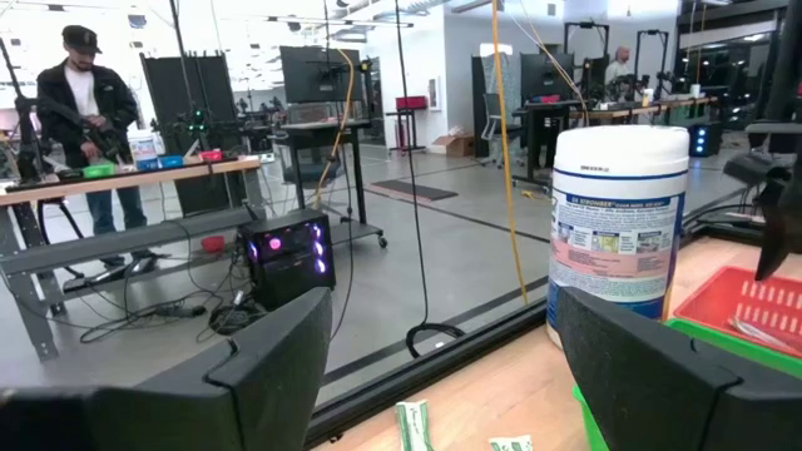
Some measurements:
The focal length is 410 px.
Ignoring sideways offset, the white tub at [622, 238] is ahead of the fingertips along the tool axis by 19.9 centimeters.
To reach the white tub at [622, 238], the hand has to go right.
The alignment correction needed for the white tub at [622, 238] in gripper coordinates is 16.0 centimeters right and 5.9 centimeters down.
